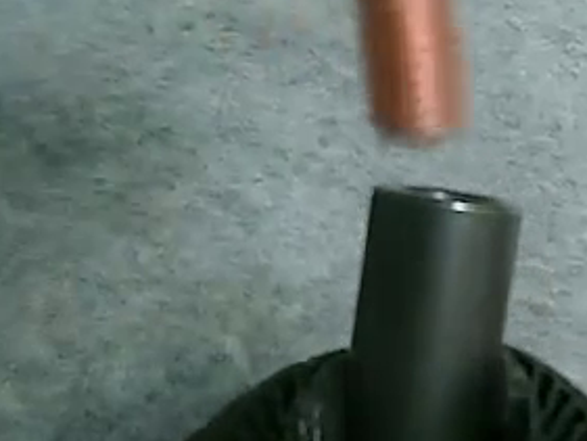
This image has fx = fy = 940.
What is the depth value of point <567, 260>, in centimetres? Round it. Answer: around 30 centimetres
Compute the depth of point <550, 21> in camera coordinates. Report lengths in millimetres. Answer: around 425 millimetres
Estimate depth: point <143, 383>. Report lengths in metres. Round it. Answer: around 0.24 metres
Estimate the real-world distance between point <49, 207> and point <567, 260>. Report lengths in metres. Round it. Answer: around 0.16 metres
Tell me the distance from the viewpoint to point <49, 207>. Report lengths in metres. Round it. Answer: around 0.28 metres
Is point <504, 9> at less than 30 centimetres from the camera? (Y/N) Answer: N
